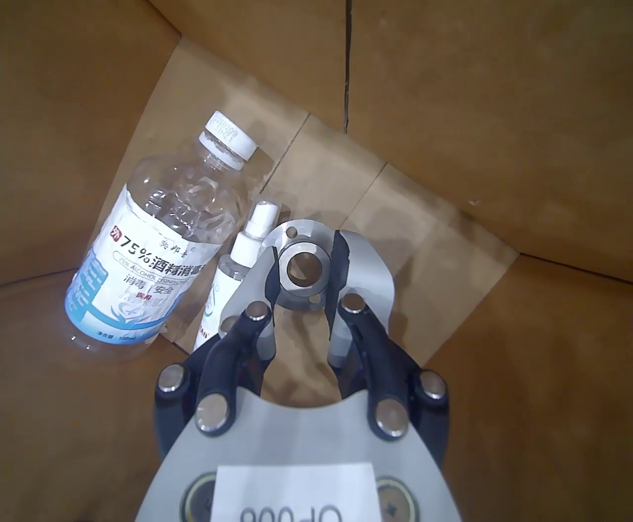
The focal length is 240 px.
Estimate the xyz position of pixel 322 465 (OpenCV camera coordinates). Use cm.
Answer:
(0.3, 4.6, 4.9)

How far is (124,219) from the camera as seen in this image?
121 millimetres

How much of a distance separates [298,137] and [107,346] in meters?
0.184

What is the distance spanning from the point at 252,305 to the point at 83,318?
0.399ft

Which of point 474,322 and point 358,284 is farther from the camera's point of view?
point 474,322

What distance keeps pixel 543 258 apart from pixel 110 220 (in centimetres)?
24.1

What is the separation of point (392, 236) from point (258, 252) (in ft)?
0.296

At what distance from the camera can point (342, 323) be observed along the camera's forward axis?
85 mm

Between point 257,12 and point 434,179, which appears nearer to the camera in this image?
point 257,12

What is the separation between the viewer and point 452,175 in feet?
0.360

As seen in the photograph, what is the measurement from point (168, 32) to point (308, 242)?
182mm

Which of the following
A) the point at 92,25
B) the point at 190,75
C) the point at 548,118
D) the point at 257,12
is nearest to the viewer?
the point at 548,118

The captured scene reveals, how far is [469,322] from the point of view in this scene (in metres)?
0.154

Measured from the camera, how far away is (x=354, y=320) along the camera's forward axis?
0.083 metres

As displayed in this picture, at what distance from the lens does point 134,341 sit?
0.498 ft

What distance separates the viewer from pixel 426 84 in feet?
0.218

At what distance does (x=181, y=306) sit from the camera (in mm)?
198

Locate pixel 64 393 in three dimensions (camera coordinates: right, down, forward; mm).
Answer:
(-145, 85, 130)

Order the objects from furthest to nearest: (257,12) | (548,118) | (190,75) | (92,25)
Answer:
(190,75) → (92,25) → (257,12) → (548,118)

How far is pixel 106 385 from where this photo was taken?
0.488 feet

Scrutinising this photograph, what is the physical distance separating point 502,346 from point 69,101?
28.7 centimetres

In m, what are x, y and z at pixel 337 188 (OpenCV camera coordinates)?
(0.020, -0.044, 0.162)

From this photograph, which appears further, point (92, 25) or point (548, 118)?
point (92, 25)
